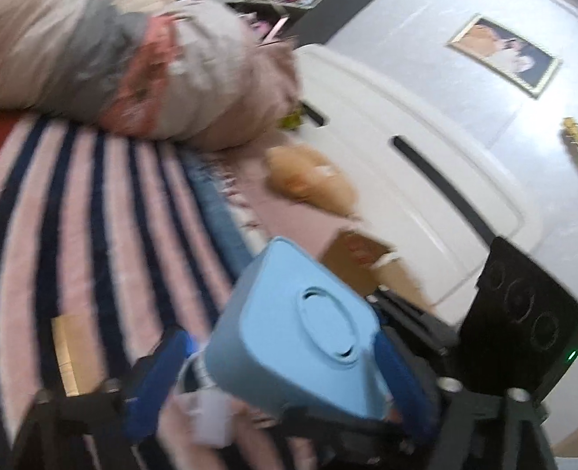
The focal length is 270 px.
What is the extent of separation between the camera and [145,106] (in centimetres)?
44.6

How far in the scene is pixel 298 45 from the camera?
129.8cm

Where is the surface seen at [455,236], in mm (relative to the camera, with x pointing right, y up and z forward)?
(512, 4, 717)

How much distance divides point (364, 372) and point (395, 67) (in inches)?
54.70

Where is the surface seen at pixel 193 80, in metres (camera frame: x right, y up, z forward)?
(-0.182, 0.305, 0.442)

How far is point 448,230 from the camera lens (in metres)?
0.733

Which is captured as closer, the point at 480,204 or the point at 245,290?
the point at 245,290

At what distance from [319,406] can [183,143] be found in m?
0.674

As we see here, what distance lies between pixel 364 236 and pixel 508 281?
9.95 inches

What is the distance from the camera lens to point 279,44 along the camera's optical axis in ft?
2.038

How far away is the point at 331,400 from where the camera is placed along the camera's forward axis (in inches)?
3.35

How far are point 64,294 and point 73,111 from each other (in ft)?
1.261

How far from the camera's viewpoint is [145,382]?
68mm

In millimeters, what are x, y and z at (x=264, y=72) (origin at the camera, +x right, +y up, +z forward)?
(-55, 400, 575)

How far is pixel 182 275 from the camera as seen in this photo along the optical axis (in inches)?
13.08

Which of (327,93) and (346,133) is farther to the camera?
(327,93)

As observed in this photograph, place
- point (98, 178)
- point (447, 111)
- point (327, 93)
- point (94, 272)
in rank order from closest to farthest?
point (94, 272), point (98, 178), point (447, 111), point (327, 93)

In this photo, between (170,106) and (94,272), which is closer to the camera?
(94,272)

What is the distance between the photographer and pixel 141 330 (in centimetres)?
23.2

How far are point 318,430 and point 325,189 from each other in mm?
603

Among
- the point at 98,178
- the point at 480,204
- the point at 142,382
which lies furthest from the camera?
the point at 480,204

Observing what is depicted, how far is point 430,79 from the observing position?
0.952m

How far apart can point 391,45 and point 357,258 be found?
4.543 ft
